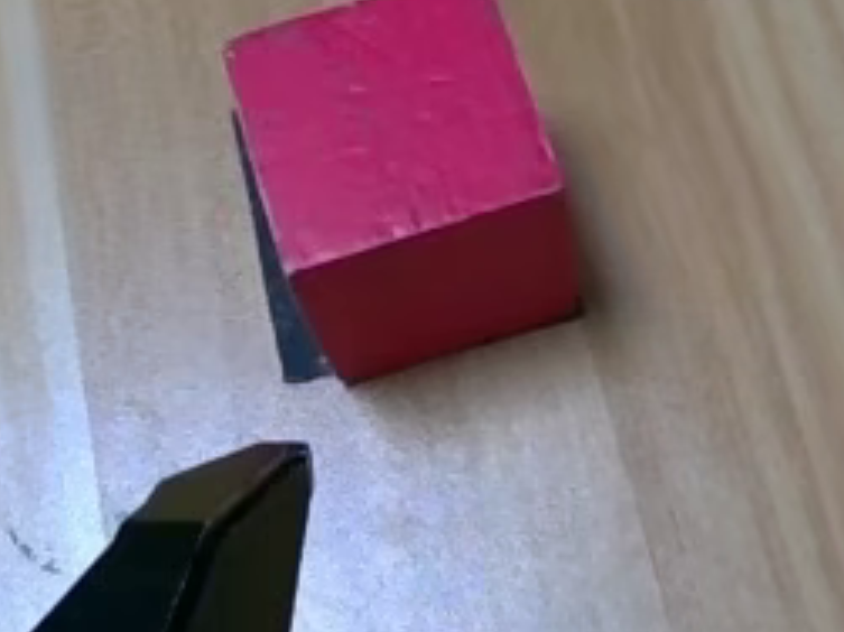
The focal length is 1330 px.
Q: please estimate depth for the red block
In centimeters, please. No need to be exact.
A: 18
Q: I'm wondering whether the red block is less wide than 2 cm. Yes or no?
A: no
